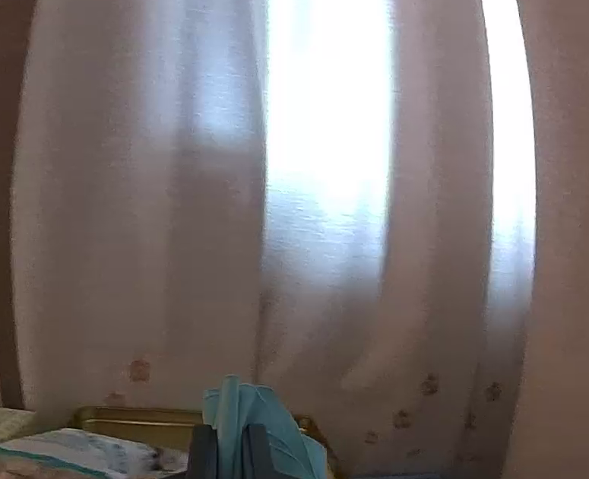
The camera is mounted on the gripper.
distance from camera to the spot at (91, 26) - 31 cm
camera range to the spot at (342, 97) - 35 cm
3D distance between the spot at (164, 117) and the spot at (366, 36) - 17 cm
